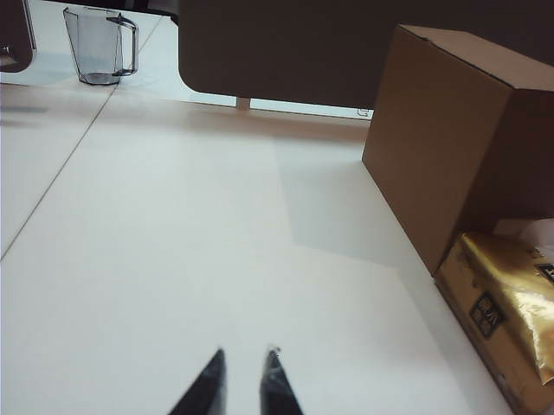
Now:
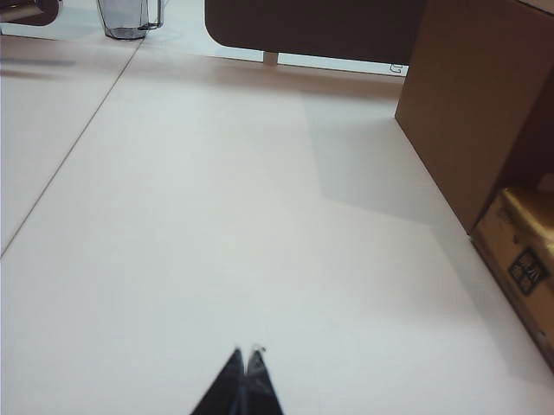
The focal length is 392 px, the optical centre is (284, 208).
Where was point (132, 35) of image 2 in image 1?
[106, 80]
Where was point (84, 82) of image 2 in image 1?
[56, 129]
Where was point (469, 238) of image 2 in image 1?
[433, 280]
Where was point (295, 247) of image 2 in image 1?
[266, 295]
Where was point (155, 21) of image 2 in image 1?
[129, 67]
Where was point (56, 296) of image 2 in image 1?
[23, 357]
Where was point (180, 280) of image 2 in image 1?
[150, 334]
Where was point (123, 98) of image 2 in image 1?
[96, 145]
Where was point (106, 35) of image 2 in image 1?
[80, 80]
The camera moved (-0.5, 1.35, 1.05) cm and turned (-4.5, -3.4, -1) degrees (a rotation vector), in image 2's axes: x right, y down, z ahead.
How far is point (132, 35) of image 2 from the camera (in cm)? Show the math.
In image 1: (106, 80)
Lens distortion: small
Without the rotation = (106, 80) rotated by (4.5, 3.4, 1) degrees = (131, 46)
Disparity in y = 46 - 35 = 11 px
Pixels from centre = 46 - 208 = -162 px
Depth = (focal length × move down - pixels from centre × move ahead) / disparity = (392 × 1.35 - (-162) × 1.05) / 11 = (529.2 - (-170.1)) / 11 = 699.3 / 11 = 63.6 cm
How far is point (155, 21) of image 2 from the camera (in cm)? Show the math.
In image 1: (129, 67)
Lens distortion: small
Without the rotation = (129, 67) rotated by (4.5, 3.4, 1) degrees = (154, 32)
Disparity in y = 32 - 21 = 11 px
Pixels from centre = 32 - 208 = -176 px
Depth = (focal length × move down - pixels from centre × move ahead) / disparity = (392 × 1.35 - (-176) × 1.05) / 11 = (529.2 - (-184.8)) / 11 = 714 / 11 = 64.9 cm
